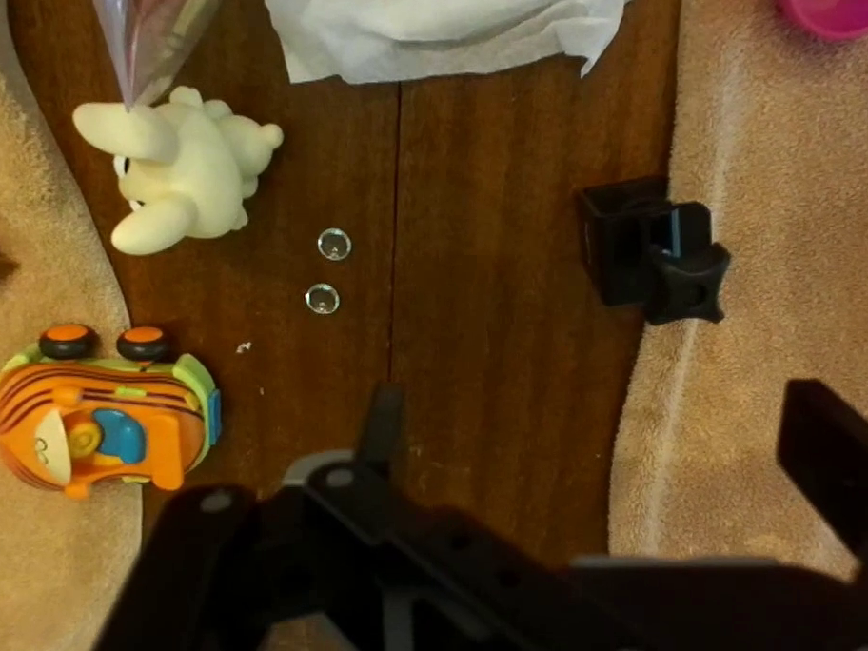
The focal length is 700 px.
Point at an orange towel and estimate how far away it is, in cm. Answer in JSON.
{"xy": [852, 251], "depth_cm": 40.5}
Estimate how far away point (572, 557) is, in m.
0.49
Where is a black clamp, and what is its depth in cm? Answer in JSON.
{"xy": [652, 251], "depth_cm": 33.2}
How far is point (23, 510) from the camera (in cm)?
46.1
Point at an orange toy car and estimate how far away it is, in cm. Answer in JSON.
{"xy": [99, 424], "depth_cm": 38.9}
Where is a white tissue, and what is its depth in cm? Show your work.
Location: (443, 23)
Edge pixels: (272, 25), (619, 25)
Size in the image = 619 − 272 = 347 px
Real size ≈ 17.3 cm
Depth = focal length × real size / size in the image = 700 × 17.3 / 347 = 34.9 cm
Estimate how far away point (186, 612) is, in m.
0.09
